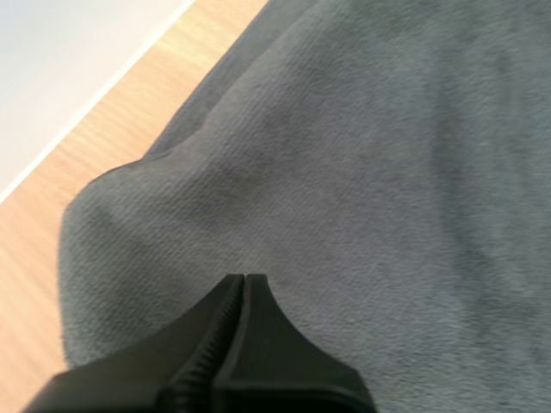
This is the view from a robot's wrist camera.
Input: Estimate, in the real 3D scene, the distance from the towel at column 362, row 172 to the spot at column 34, row 379. Answer in a sentence.
Output: That's roughly 0.172 meters.
Input: Who's farther from the camera here, the spot at column 508, row 386 or the spot at column 116, row 38? Answer in a sentence.
Output: The spot at column 116, row 38 is further away.
Input: Give the depth of the spot at column 191, row 43 relative to the camera. Answer in a sentence.
Output: It's roughly 0.177 meters from the lens.
Input: What's the camera depth reading for the towel at column 362, row 172? Answer in a sentence.
Output: It's roughly 0.152 meters from the lens.
Input: Tell me the distance from the viewpoint to the spot at column 250, row 268. Tell me briefly.
Output: 0.143 meters.
Input: depth of the spot at column 34, row 379
Answer in a sentence.
Output: It's roughly 0.146 meters from the lens.
Input: Which is more close to camera, the spot at column 407, row 370 or the spot at column 405, row 33? Answer in a sentence.
Output: The spot at column 407, row 370 is closer.
